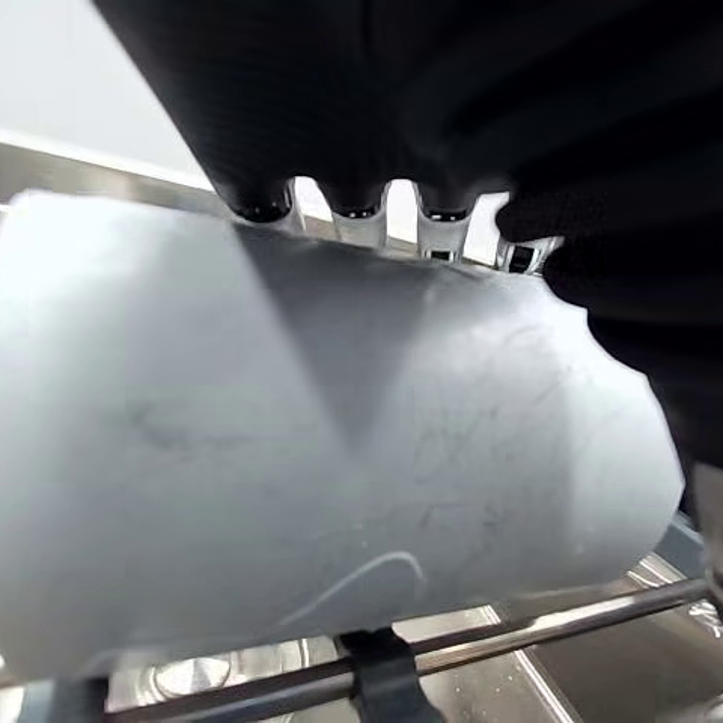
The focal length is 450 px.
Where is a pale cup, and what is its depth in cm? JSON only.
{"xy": [311, 454], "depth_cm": 7.6}
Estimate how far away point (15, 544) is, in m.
0.063
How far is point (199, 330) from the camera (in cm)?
7.3
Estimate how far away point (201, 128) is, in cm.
6.9
